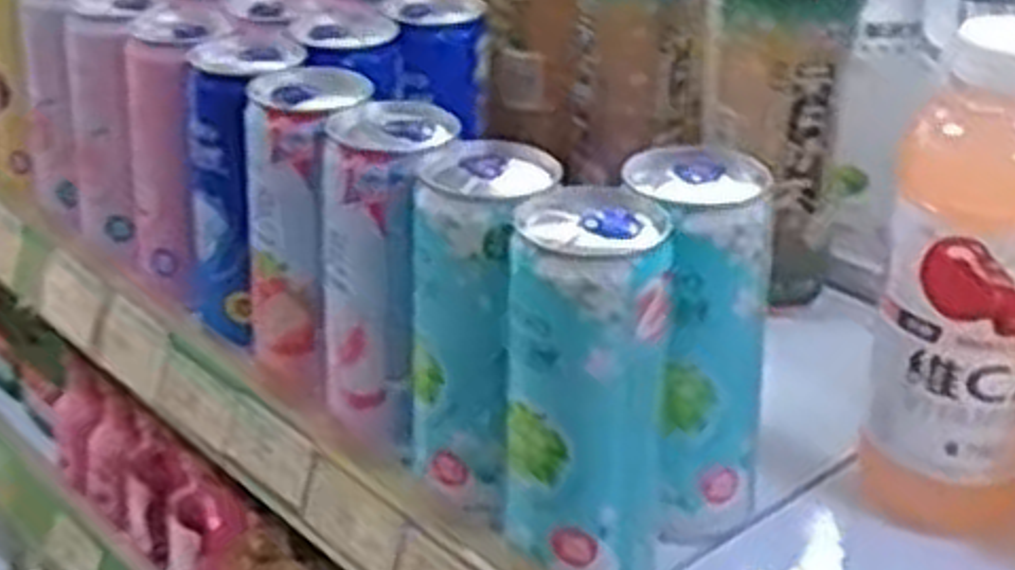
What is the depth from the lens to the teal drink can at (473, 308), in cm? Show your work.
Edge pixels: (505, 141), (440, 498)
Real span parallel to the image plane ~ 14.3 cm
Apparent span = sqrt((505 - 440)**2 + (498 - 141)**2) = 363 px
Focal length ~ 1460 px
Depth = focal length * real span / apparent span = 1460 * 14.3 / 363 = 57.5 cm
